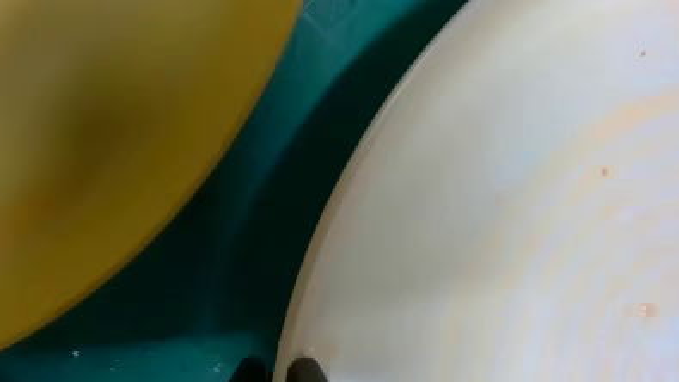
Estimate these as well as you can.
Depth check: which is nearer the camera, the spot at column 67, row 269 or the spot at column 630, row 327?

The spot at column 67, row 269.

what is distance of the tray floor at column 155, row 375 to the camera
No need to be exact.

Approximately 11 cm.

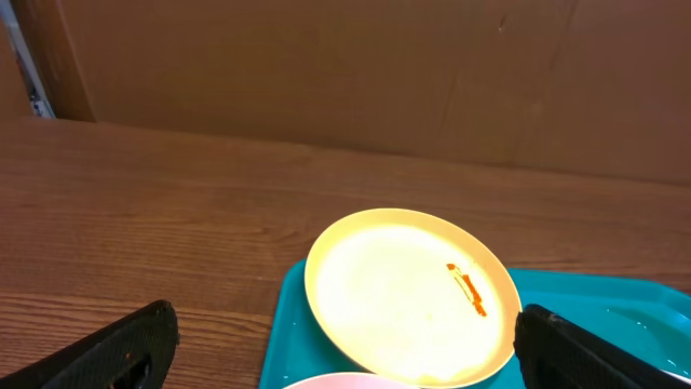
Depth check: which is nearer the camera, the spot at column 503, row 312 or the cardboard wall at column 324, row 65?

The spot at column 503, row 312.

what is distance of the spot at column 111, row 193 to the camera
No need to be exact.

Approximately 42 cm.

